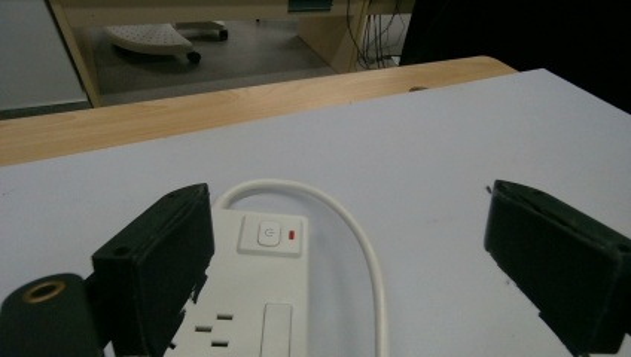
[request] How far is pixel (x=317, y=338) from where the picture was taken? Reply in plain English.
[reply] 0.19 m or so.
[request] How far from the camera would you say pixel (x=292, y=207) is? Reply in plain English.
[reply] I'd say 0.25 m.
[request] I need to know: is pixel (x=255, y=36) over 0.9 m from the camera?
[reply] yes
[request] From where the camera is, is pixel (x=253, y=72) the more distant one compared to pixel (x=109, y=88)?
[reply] yes
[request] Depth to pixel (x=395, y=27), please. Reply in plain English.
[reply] I'd say 1.65 m.
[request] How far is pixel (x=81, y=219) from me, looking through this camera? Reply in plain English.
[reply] That's 0.22 m.
